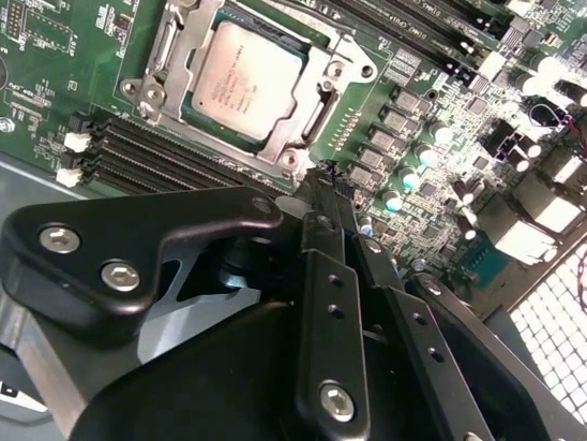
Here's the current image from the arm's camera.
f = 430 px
* **pixel (65, 292) or pixel (66, 172) nearer camera:** Pixel (65, 292).
* **pixel (358, 16) ↔ pixel (275, 376) distance:** 0.155 m.
* **direct distance pixel (388, 338)–pixel (325, 111):** 0.127 m.
* **pixel (66, 172) / pixel (65, 292) distance:** 0.159 m.
* **farther item, pixel (325, 111) vs pixel (275, 376):** Pixel (325, 111).
